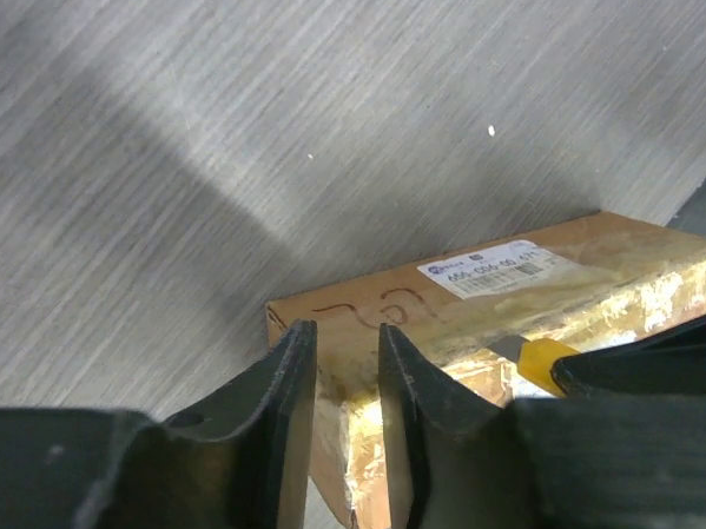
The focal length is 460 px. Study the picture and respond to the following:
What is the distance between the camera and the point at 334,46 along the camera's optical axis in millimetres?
172

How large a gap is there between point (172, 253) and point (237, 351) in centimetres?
5.4

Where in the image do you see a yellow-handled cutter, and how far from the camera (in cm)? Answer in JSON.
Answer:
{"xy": [540, 355], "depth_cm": 14.3}

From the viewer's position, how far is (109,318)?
6.61 inches

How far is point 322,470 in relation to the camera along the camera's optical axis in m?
0.16

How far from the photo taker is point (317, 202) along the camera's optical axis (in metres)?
0.19

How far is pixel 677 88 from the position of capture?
0.29 meters

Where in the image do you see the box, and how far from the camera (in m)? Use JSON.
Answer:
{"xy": [449, 318], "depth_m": 0.180}

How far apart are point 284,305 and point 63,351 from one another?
0.08 metres

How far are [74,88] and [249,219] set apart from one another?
0.229ft

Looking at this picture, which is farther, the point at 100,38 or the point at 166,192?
the point at 166,192

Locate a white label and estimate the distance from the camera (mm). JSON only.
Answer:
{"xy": [496, 268], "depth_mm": 221}

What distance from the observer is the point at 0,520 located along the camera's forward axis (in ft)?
0.10

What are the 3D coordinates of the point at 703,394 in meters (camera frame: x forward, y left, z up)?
(0.117, -0.090, -0.033)

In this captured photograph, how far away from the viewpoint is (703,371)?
0.409ft

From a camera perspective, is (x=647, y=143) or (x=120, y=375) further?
(x=647, y=143)

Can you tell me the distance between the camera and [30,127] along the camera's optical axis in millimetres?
136

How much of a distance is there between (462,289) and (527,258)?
0.05 metres

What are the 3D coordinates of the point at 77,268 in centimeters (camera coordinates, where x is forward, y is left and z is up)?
(15.7, 9.4, -0.1)

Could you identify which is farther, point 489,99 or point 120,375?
point 489,99
